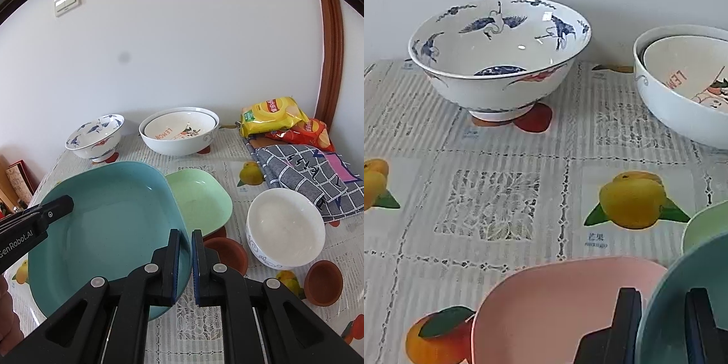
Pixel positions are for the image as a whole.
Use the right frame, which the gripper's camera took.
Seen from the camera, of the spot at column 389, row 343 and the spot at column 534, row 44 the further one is the spot at column 534, row 44.
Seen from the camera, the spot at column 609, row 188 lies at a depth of 32.6 cm.
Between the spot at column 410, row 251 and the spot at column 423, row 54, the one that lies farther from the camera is the spot at column 423, row 54.
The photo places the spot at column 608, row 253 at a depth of 28.8 cm.
